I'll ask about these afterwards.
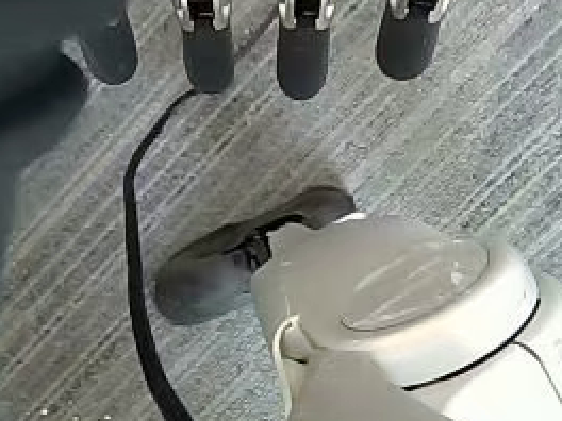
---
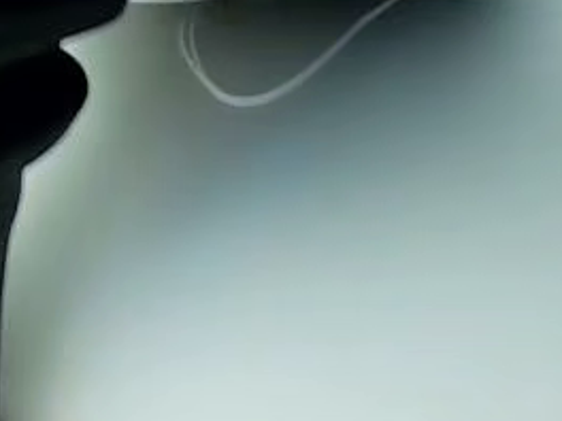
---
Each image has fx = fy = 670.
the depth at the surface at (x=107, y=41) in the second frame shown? I'd estimate 10.6 cm.
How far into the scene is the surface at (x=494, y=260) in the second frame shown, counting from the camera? 10.5 cm, roughly.
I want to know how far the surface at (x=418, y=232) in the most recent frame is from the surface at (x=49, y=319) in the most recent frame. Best guess: 5.8 cm.
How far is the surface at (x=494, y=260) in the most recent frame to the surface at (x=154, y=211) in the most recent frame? Around 5.3 cm, point to point.
